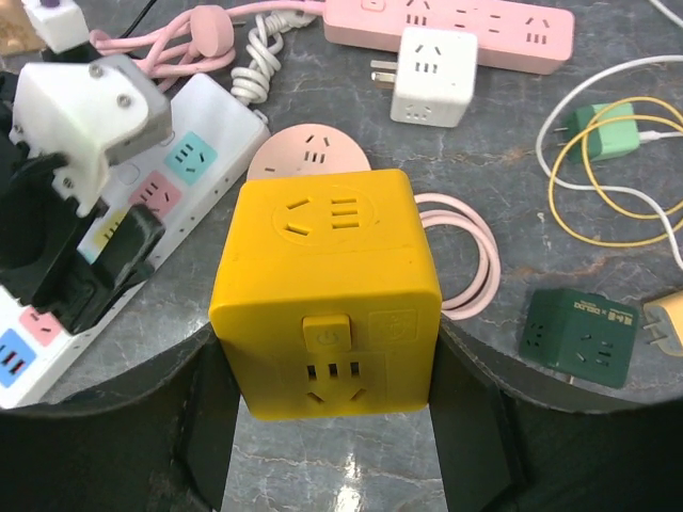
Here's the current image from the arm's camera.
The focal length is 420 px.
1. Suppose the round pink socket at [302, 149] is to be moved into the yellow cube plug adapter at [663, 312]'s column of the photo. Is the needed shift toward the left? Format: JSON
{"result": "no"}
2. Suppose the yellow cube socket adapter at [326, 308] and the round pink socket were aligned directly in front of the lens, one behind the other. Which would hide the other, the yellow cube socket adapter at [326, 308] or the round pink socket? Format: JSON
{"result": "the yellow cube socket adapter"}
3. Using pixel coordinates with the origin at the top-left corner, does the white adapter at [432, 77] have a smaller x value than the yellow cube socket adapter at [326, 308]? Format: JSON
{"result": "no"}
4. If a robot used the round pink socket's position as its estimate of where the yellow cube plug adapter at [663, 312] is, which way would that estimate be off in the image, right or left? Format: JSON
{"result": "left"}
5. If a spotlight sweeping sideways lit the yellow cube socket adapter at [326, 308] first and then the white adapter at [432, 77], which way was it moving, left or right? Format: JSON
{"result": "right"}
